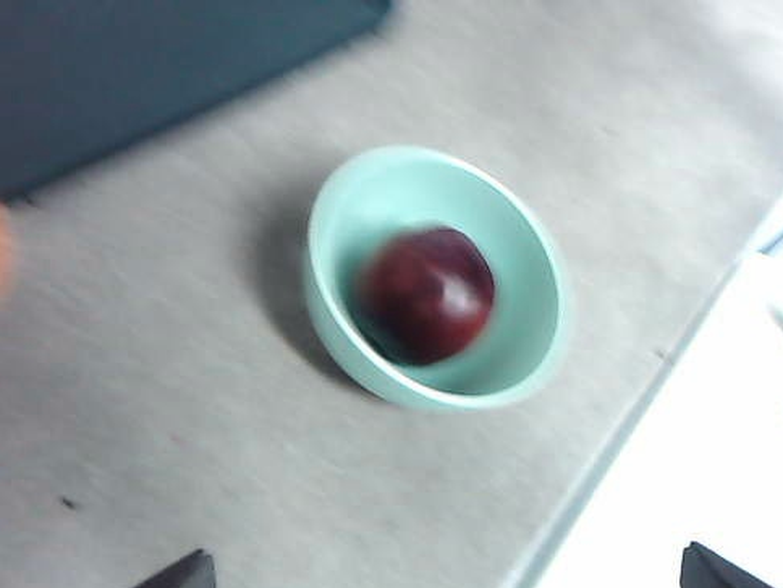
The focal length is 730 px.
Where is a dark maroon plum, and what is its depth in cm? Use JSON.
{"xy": [426, 292], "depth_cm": 30.3}
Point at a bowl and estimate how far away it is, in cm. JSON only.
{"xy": [390, 190], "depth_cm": 33.6}
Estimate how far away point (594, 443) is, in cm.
38.9
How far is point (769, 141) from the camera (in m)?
0.583
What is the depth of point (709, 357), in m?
0.455
